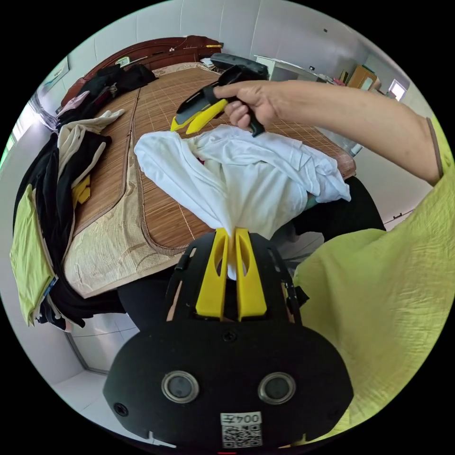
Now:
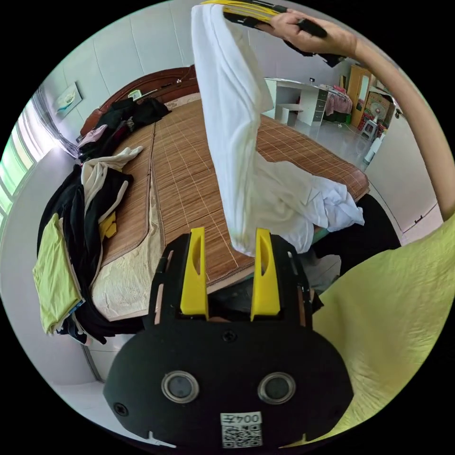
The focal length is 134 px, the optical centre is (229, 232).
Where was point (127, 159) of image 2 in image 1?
[106, 122]
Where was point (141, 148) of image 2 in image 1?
[123, 111]
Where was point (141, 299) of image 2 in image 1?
[115, 267]
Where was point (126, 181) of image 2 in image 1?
[103, 143]
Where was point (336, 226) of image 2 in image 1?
[324, 197]
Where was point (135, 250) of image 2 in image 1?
[109, 212]
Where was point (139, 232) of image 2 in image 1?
[114, 194]
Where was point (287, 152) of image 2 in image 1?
[279, 125]
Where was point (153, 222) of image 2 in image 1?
[130, 182]
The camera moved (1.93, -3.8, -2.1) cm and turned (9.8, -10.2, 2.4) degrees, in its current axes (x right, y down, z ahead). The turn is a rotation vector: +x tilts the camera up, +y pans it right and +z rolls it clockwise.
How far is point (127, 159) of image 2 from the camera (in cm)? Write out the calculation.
Match in image 1: (106, 122)
Lens distortion: too large to triangulate
Depth by eye: about 55.9 cm
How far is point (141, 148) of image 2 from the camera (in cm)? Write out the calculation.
Match in image 1: (123, 111)
Lens distortion: too large to triangulate
Depth by eye: about 61.0 cm
